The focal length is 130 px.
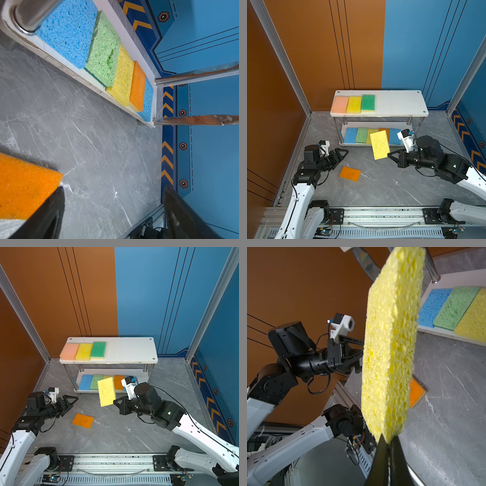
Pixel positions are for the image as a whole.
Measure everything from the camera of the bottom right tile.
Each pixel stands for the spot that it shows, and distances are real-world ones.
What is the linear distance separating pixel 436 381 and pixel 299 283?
61.6cm

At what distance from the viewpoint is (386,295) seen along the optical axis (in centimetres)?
7.6

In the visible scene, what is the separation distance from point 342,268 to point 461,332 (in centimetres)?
57.7

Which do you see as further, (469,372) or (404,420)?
(469,372)

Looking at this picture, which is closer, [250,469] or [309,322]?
[250,469]

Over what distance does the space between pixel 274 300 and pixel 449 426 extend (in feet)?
2.309

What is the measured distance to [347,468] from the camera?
52.7 cm

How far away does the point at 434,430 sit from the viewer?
0.337 metres

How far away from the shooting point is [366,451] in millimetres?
482

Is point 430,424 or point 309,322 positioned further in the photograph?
point 309,322

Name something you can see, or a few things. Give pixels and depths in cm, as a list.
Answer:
- yellow sponge [388, 350]: 7.4 cm

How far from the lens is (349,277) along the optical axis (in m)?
0.646

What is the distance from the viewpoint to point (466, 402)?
30.1 cm

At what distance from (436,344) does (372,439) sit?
376 mm

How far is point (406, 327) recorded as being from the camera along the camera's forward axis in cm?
7.3

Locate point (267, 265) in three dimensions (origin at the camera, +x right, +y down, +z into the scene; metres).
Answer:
(-0.332, -0.328, 0.519)

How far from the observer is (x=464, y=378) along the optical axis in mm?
321

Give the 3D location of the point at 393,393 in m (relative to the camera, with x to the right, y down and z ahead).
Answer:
(0.017, 0.015, 0.078)
